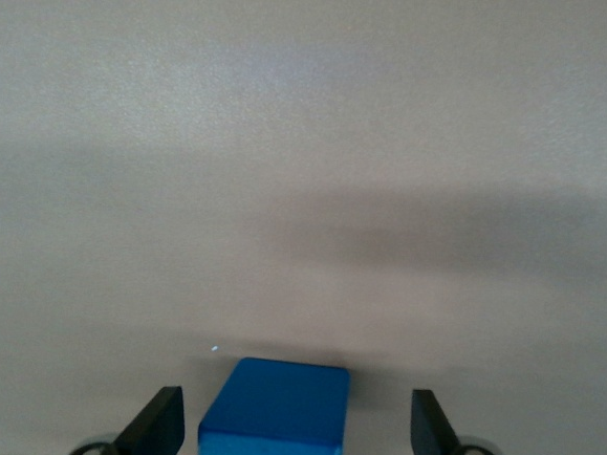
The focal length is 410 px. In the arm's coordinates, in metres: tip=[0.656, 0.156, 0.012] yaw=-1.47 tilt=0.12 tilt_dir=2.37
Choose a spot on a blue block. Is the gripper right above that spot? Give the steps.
Blue block: pixel (276, 418)
Spot straight below the gripper: (301, 400)
Error right in the image ≈ -0.005 m
Error up in the image ≈ 0.008 m, ignoring height (the point only appears below the landing spot because of the viewpoint)
Image right, in the arm's axes = (cos(yaw), sin(yaw)) = (cos(-1.47), sin(-1.47)) = (0.101, -0.995)
Image up, in the arm's axes = (-sin(yaw), cos(yaw)) = (0.995, 0.101)
Move = error right × image right + error up × image up = -0.005 × (0.101, -0.995) + 0.008 × (0.995, 0.101) = (0.007, 0.006) m
New position = tip + move = (0.656, 0.156) + (0.007, 0.006) = (0.663, 0.162) m
Distance to move = √(0.007² + 0.006²) = 0.009 m
Lined up (within 0.02 m)? 0.009 < 0.02, so yes
